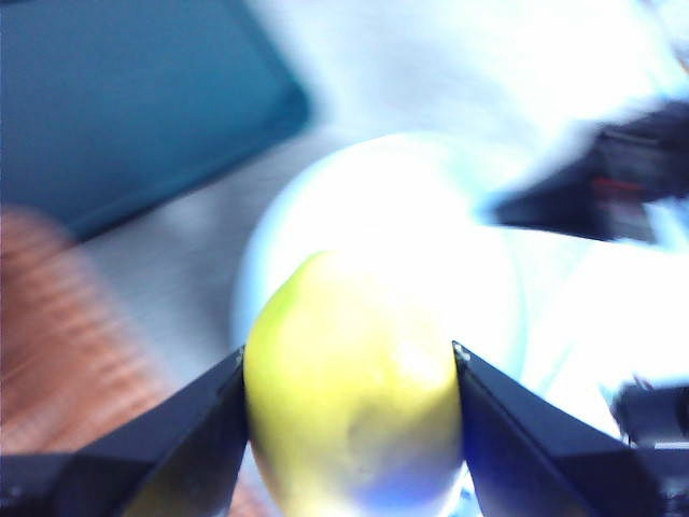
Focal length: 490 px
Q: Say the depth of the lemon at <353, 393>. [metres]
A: About 0.098 metres
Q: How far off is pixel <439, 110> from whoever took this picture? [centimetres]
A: About 49.4 centimetres
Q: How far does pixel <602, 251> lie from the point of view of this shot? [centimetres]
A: About 55.7 centimetres
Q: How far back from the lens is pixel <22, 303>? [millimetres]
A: About 233 millimetres
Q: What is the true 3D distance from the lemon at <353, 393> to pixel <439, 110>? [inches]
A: About 17.4 inches
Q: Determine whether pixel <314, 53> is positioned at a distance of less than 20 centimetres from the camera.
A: No
